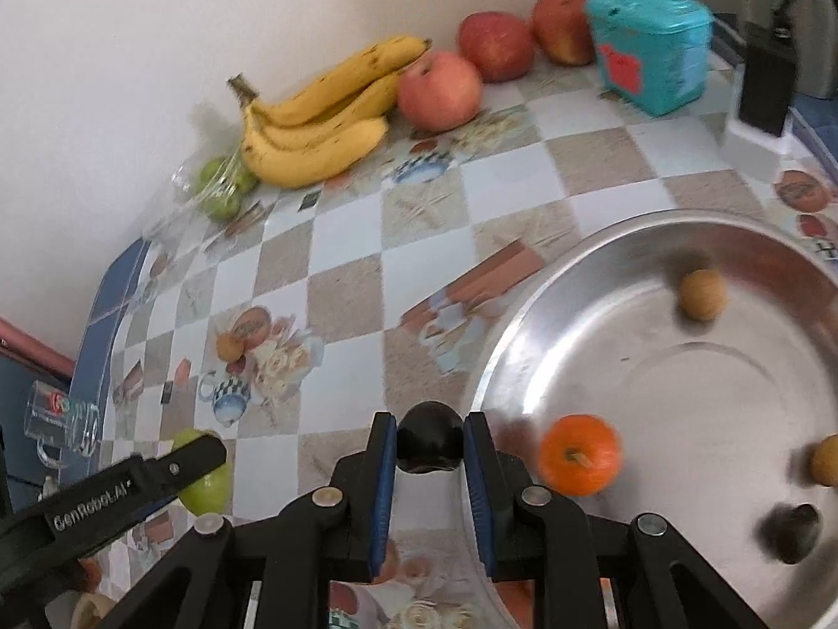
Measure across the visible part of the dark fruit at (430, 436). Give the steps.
Real span ~ 2.4 cm
Opposite edges: (430, 401), (430, 471)
Span in the image = 471 - 401 = 70 px
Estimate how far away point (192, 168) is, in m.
0.445
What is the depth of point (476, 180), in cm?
26.3
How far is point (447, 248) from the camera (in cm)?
24.9
